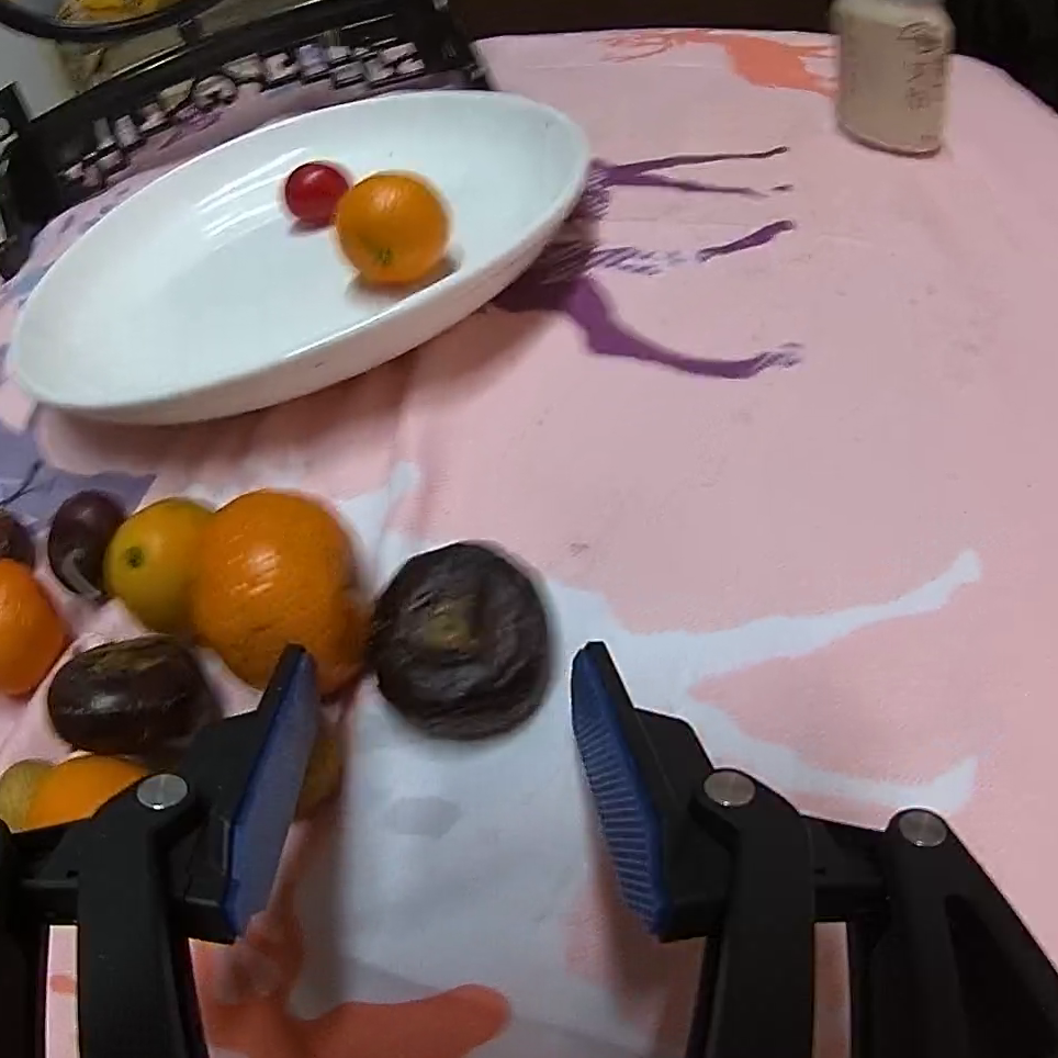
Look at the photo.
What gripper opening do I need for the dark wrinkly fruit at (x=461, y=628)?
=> 36mm.
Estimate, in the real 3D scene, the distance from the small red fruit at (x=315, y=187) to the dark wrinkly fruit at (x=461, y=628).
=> 235mm.
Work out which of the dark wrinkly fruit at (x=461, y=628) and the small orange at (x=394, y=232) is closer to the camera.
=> The dark wrinkly fruit.
